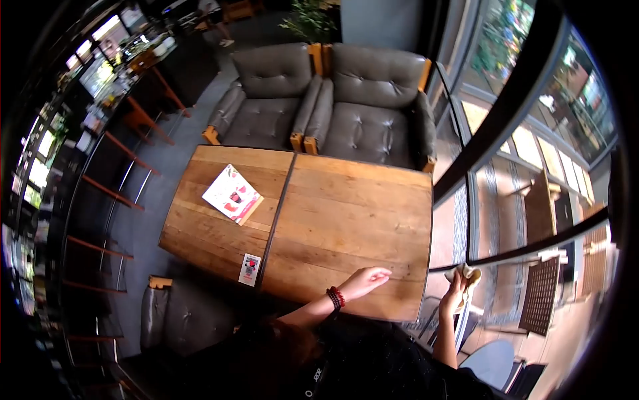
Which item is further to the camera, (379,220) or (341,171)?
(341,171)

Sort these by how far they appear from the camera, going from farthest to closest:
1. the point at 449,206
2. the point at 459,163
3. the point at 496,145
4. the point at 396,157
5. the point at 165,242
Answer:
the point at 449,206
the point at 396,157
the point at 165,242
the point at 459,163
the point at 496,145

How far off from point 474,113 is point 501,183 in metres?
0.931

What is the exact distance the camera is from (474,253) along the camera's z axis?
0.504 meters

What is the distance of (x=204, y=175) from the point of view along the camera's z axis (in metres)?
0.952

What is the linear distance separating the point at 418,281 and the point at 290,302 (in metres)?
0.483

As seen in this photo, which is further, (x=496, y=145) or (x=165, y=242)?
(x=165, y=242)

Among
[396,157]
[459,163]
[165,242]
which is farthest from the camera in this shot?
[396,157]

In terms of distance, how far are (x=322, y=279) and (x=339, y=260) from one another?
0.093 metres

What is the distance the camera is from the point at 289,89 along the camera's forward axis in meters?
1.232

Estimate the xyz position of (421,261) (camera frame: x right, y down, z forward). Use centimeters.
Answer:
(41.5, 24.3, 66.8)

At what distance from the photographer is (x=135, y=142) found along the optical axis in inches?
77.41

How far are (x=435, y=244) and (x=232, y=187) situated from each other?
154.9 cm

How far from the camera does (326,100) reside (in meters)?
1.166

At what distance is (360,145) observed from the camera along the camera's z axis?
1.174 meters

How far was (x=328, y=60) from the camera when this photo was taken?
43.70 inches

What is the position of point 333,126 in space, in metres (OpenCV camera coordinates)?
(0.144, -0.449, 1.254)

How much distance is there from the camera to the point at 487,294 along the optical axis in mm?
1207

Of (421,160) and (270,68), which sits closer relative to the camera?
(421,160)

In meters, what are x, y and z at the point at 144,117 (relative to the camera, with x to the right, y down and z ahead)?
(-1.896, -0.907, 1.617)

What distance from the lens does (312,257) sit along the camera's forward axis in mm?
720

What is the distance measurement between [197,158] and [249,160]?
12.49 inches

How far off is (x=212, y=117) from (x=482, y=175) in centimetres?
256.9
